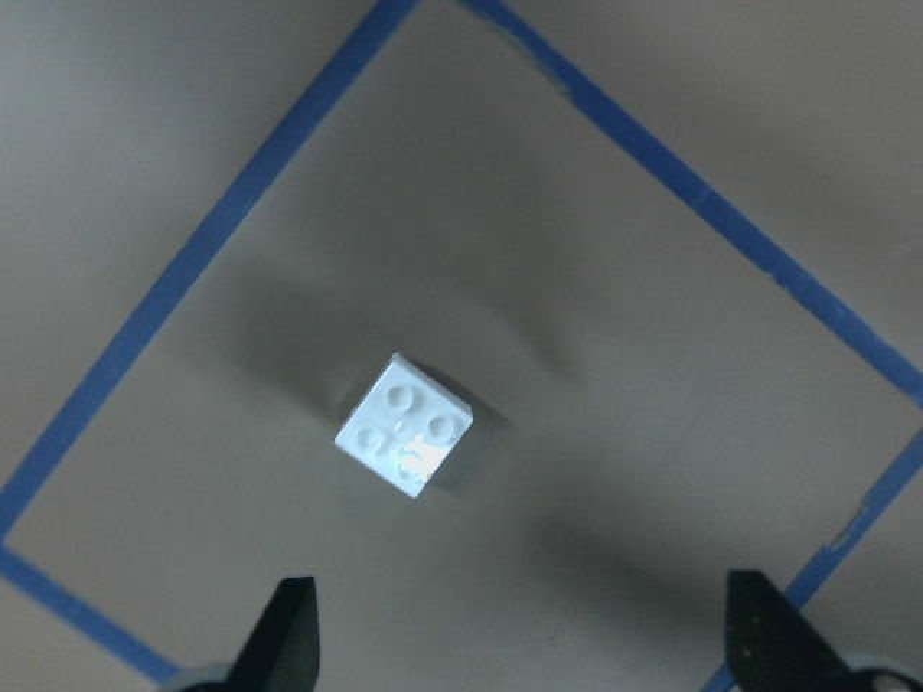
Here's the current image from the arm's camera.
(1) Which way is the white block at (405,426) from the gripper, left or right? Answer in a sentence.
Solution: For the white block at (405,426), it's left.
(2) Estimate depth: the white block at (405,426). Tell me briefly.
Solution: Close to 212 millimeters.
